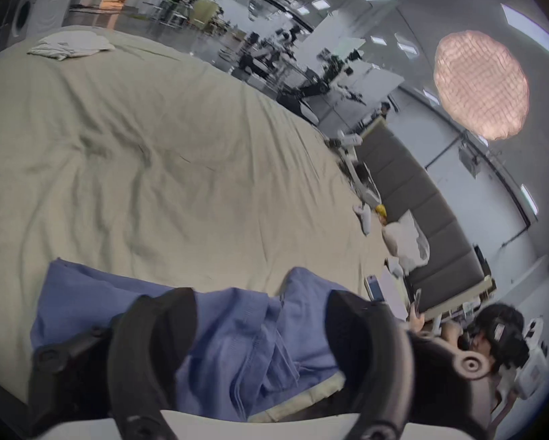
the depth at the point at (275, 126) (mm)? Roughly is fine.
615 mm
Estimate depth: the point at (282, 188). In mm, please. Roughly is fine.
408 mm
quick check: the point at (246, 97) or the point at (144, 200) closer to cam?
the point at (144, 200)
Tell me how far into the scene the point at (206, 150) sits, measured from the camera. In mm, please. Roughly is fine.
312 mm
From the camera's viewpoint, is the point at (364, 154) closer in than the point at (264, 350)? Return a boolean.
false
